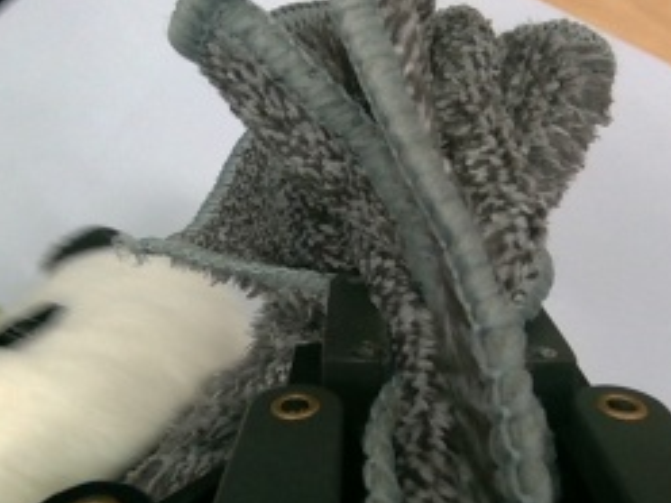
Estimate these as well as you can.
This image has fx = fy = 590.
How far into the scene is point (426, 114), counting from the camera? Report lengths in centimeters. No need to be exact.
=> 9 centimeters.
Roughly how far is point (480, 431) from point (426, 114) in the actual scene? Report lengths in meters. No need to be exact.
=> 0.05 meters.
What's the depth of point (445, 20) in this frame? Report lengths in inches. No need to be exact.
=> 4 inches.
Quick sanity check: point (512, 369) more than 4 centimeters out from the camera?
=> Yep.
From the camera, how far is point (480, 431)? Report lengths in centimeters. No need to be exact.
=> 7 centimeters.
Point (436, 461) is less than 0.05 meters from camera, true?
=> Nope.
